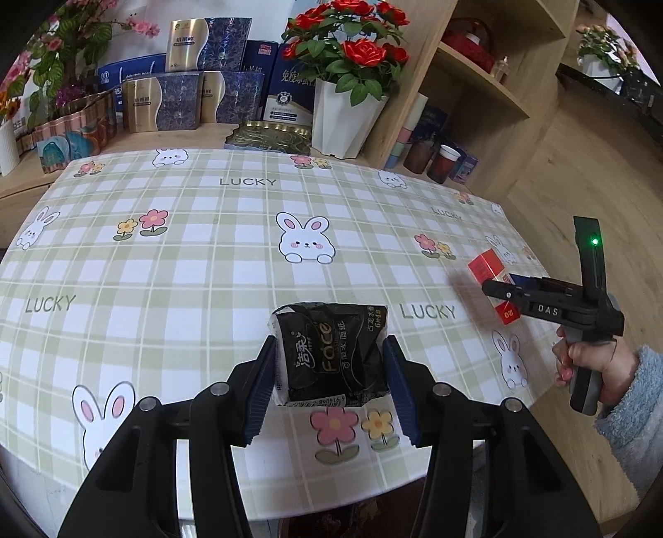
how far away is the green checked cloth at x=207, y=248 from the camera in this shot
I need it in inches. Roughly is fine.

11

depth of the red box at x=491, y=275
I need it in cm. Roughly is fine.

25

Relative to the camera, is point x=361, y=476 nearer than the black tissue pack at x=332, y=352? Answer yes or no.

No

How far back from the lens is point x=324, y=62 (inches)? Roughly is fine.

15

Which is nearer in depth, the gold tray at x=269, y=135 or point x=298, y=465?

point x=298, y=465

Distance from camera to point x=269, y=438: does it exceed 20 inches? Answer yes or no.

No

